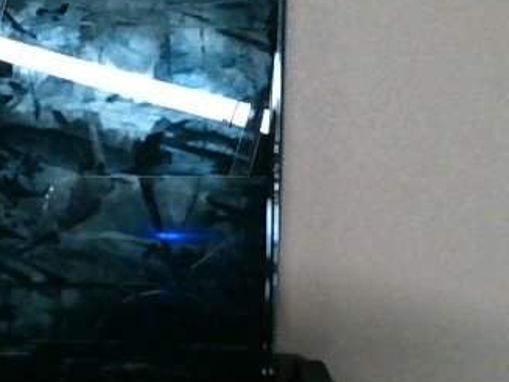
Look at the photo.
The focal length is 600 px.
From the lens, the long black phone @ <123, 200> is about 13.8 centimeters away.
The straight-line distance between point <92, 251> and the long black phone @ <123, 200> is 1.4 centimeters.
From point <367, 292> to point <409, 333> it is 1.4 centimeters.
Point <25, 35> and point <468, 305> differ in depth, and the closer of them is point <25, 35>.
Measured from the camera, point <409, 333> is 15.7 centimeters away.
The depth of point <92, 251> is 13.7 centimeters.
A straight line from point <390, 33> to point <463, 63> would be 2.0 centimeters long.
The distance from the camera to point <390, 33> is 15.7 centimeters.
